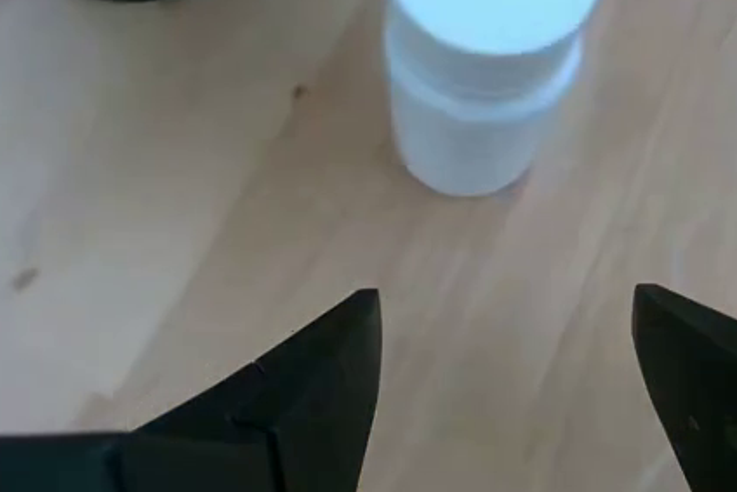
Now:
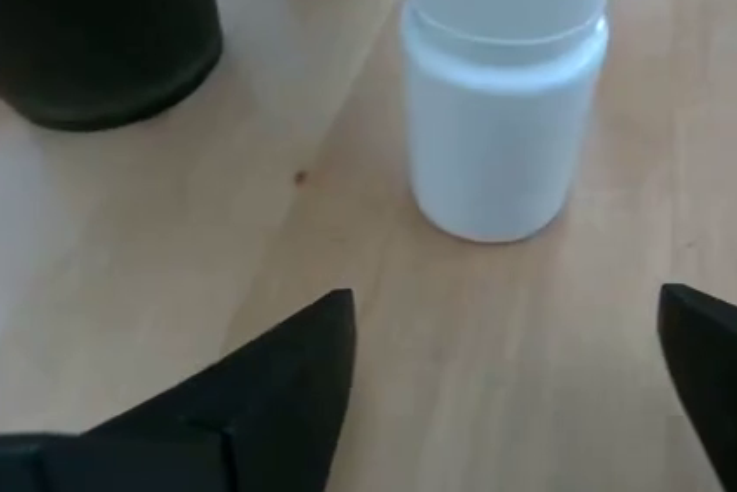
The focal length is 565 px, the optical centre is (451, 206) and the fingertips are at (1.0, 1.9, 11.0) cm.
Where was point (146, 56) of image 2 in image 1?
out of view
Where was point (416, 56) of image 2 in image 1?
[394, 70]
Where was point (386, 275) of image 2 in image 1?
[357, 211]
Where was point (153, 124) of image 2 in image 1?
[172, 4]
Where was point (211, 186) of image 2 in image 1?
[217, 87]
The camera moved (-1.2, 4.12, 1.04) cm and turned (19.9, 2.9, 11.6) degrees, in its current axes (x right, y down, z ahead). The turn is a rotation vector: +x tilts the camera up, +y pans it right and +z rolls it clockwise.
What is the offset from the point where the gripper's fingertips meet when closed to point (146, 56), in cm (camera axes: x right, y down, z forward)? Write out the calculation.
Match in image 1: out of view, so can't triangulate
Depth by eye ≈ 14.8 cm
Right of the camera = (x - centre x) * depth / focal length = (146 - 451) * 14.8 / 565 = -8.0 cm
Down from the camera = (y - centre y) * depth / focal length = (56 - 206) * 14.8 / 565 = -3.9 cm
From the fingertips = (right, down, depth) - fingertips = (-8.0, -3.9, 14.8) - (1.0, 1.9, 11.0) = (-9.0, -5.8, 3.8) cm
Between the fingers? no
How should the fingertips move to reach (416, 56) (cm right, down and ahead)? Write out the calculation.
Match in image 1: (394, 70)
Lens distortion: small
With the camera's turn undone = (394, 70) rotated by (-19.9, -2.9, -11.6) degrees = (360, 284)
Parallax in y = 284 - 56 = 228 px
Pixels from centre = 284 - 206 = 78 px
Depth = (focal length * move down - pixels from centre * move ahead) / parallax = (565 * 4.12 - 78 * 1.04) / 228 = (2327.8 - 81.12) / 228 = 2246.68 / 228 = 9.9 cm
Right of the camera = (x - centre x) * depth / focal length = (416 - 451) * 9.9 / 565 = -0.6 cm
Down from the camera = (y - centre y) * depth / focal length = (56 - 206) * 9.9 / 565 = -2.6 cm
From the fingertips = (right, down, depth) - fingertips = (-0.6, -2.6, 9.9) - (1.0, 1.9, 11.0) = (-1.6, -4.5, -1.1) cm
Between the fingers? no
